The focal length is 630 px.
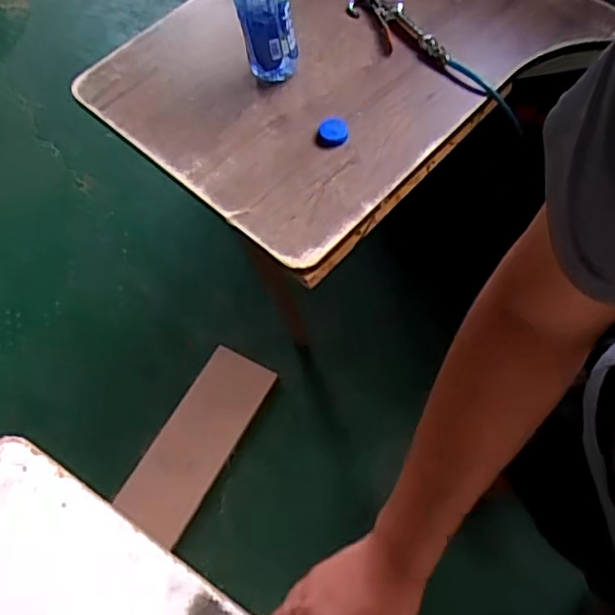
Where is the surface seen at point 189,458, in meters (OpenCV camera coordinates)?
(-0.262, 0.339, 1.485)

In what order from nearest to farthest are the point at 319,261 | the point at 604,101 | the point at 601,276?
the point at 604,101
the point at 601,276
the point at 319,261

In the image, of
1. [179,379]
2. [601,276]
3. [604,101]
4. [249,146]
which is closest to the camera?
[604,101]

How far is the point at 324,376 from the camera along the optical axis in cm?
141.9

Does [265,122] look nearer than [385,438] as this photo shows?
Yes

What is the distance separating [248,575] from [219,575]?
6.3 cm

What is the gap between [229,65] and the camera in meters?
0.916

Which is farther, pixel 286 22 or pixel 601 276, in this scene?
pixel 286 22

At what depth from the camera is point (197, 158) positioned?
85.5 cm

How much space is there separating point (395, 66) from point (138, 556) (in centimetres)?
70.9

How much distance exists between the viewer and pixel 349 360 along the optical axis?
1405mm

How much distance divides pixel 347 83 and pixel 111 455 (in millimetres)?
1029

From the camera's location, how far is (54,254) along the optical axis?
1826mm

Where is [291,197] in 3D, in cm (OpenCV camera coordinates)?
(-1.9, -14.0, 79.5)

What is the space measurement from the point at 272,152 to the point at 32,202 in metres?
1.226

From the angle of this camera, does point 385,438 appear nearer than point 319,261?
No

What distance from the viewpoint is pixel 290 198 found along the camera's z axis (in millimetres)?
795

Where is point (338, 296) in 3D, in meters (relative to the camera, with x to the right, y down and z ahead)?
(0.069, -0.026, 1.341)

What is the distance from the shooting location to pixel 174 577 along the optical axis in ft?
2.419

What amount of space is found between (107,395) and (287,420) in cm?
43.1

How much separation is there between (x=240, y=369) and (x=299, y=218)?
2.661 ft

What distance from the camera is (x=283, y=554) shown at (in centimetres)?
142.4

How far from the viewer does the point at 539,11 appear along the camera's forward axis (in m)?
0.875
